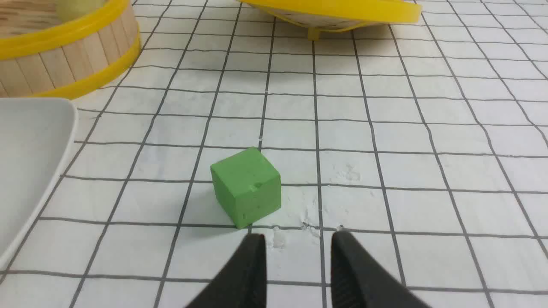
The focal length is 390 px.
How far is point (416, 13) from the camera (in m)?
0.393
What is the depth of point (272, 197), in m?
0.266
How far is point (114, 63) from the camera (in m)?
0.396
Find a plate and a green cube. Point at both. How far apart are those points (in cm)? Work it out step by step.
Plate: pixel (30, 162), depth ~ 30.2 cm
Green cube: pixel (245, 186), depth ~ 24.8 cm
Gap across the image ~ 17.2 cm
Depth gap = 30.2 - 24.8 = 5.4 cm
Straight-line distance = sqrt(gap across the image**2 + depth gap**2) = sqrt(17.2**2 + 5.4**2) = 18.0 cm
